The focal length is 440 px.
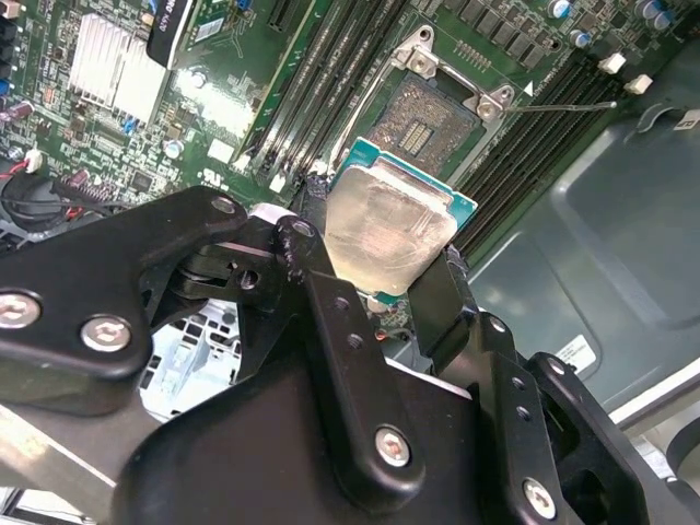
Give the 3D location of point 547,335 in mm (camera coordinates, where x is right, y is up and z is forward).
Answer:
(103, -39, 224)

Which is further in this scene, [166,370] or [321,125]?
[166,370]

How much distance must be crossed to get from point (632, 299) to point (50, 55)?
317 millimetres

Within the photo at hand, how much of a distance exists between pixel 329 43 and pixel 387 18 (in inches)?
1.25

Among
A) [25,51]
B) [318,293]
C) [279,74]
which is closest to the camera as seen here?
[318,293]

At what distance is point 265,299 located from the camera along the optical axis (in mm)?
109

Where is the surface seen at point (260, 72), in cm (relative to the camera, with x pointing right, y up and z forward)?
(-4.7, 10.2, 23.6)

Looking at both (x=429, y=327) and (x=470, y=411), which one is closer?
(x=470, y=411)

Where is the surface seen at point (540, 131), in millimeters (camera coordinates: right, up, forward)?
(111, 74, 248)

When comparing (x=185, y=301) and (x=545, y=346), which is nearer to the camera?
(x=185, y=301)

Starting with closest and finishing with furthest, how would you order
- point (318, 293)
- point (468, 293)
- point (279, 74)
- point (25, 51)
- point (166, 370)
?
point (318, 293)
point (468, 293)
point (279, 74)
point (25, 51)
point (166, 370)

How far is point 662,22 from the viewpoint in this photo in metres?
0.215

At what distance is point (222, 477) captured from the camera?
0.054 metres

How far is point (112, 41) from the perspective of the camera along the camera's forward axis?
0.719ft

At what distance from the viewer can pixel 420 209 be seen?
0.447ft

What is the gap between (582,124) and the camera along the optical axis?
9.70 inches

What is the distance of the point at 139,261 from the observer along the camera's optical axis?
2.97 inches

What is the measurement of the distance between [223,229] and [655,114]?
235mm

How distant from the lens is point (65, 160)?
0.874ft

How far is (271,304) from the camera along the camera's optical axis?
10.9cm

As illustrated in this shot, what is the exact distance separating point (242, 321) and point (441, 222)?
0.229 feet

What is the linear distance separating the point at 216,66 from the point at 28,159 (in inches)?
5.19

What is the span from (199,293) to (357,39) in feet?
0.588
